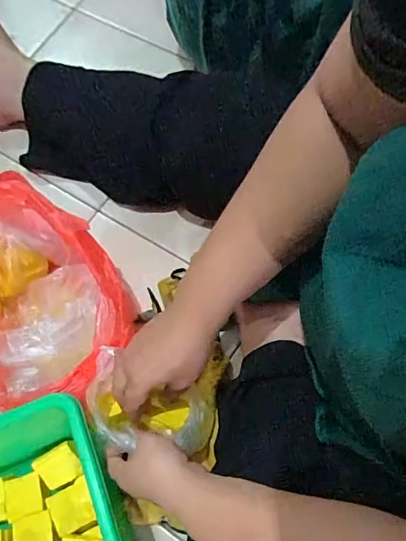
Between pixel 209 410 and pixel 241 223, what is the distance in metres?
0.235

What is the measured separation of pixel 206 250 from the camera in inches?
15.13

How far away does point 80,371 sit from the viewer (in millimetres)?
451

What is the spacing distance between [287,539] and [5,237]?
0.496 metres

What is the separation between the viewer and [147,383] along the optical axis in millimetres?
394

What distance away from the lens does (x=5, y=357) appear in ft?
1.497

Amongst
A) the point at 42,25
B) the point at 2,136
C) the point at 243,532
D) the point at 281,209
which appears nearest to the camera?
the point at 243,532

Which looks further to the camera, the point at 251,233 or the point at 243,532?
the point at 251,233

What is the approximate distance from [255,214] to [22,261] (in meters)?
0.350

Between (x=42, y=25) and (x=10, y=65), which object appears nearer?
(x=10, y=65)

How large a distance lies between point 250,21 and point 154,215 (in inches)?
10.08

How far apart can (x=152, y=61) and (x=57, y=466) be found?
68.8 centimetres

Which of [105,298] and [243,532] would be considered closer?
[243,532]

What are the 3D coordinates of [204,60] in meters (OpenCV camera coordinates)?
(0.003, -0.259, 0.636)

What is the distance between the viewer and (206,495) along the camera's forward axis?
0.992 ft

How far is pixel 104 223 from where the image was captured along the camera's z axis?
2.218 ft

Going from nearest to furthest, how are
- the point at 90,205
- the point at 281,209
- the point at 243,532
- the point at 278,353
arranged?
the point at 243,532 → the point at 281,209 → the point at 278,353 → the point at 90,205

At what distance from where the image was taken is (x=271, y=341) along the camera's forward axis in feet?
1.574

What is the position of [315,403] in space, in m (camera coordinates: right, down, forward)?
(0.115, 0.138, 0.407)

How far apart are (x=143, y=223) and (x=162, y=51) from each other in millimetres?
332

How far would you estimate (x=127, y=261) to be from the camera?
675mm

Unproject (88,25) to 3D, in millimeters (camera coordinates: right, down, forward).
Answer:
(-196, -402, 867)

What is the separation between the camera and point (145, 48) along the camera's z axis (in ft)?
2.725
